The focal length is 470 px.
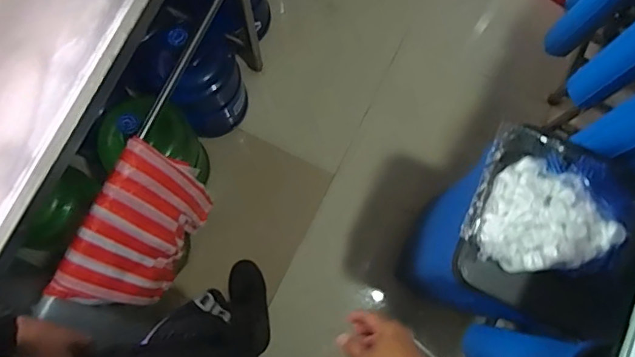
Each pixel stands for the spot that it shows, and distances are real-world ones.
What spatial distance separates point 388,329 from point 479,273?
0.350 meters

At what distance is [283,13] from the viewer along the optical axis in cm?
187.1

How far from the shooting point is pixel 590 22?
4.486 feet

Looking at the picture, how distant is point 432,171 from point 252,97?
0.711 meters

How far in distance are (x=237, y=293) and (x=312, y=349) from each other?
0.296m

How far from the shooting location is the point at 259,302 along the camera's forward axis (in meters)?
1.406

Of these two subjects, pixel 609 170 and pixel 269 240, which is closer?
pixel 609 170

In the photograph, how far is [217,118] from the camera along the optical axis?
1483 millimetres

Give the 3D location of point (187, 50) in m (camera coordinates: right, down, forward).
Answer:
(-0.316, -0.310, 1.151)

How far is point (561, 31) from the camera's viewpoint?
1.473 meters

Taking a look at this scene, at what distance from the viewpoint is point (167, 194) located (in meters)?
1.155

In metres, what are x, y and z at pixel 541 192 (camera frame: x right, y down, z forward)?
(0.385, 0.024, 0.813)

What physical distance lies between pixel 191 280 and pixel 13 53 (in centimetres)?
94.4

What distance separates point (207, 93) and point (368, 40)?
766mm

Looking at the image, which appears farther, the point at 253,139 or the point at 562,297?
the point at 253,139

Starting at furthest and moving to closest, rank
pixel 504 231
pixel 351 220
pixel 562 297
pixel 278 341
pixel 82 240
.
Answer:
pixel 351 220 → pixel 278 341 → pixel 82 240 → pixel 562 297 → pixel 504 231

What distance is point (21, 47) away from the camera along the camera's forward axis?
2.776 feet

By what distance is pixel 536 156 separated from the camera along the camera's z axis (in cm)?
84.2

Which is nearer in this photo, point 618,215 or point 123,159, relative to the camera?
point 618,215

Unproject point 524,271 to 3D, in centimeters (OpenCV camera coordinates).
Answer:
(34.6, 15.4, 79.1)

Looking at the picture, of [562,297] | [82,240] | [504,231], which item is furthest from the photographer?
[82,240]

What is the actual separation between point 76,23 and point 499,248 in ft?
2.731

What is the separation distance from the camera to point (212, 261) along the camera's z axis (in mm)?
1626
